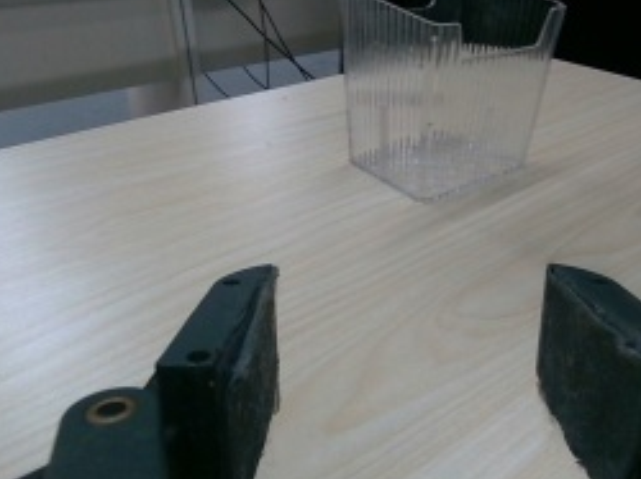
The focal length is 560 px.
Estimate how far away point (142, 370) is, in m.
0.223
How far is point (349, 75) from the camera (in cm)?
34.8
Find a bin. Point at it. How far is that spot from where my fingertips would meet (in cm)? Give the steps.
Where the fingertips would meet: pixel (414, 303), depth ≈ 11.4 cm
Bin: pixel (444, 80), depth ≈ 29.7 cm
Forward = object depth - fingertip depth = 29.7 - 11.4 = 18.3 cm
Right of the fingertips ≈ 3.2 cm
Down from the fingertips ≈ -10.7 cm
Straight-line distance = sqrt(forward^2 + right^2 + down^2) = sqrt(18.3^2 + 3.2^2 + (-10.7)^2) = 21.4 cm
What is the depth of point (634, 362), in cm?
7.3
